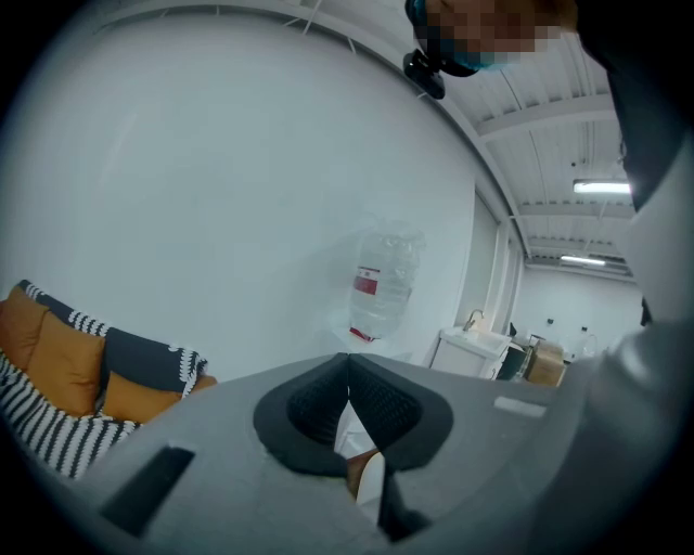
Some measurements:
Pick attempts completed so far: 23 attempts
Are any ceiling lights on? Yes, they are lit.
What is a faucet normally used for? Dispensing water
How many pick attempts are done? 23 attempts
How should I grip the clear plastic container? Grip it gently but firmly so the thin plastic doesn't crumple or slip.
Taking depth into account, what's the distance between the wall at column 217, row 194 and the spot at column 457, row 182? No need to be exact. Measured point to point, the wall at column 217, row 194 and the spot at column 457, row 182 are 69in apart.
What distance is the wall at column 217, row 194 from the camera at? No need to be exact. Along the camera's viewing axis, the wall at column 217, row 194 is 20in out.
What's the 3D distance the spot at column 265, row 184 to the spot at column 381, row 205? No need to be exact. The spot at column 265, row 184 and the spot at column 381, row 205 are 23in apart.
